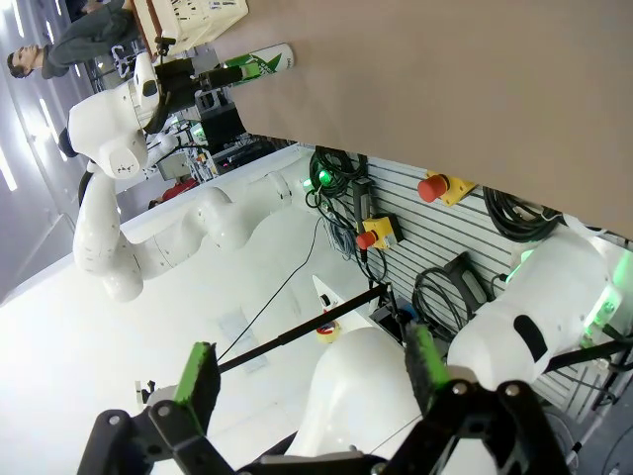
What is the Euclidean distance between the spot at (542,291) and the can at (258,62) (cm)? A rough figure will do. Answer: 58 cm
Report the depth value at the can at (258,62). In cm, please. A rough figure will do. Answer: 58 cm
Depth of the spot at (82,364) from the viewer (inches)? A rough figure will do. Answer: 73 in
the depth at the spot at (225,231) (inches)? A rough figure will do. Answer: 38 in
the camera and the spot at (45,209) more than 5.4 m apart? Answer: No
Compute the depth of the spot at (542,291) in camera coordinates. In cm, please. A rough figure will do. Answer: 37 cm
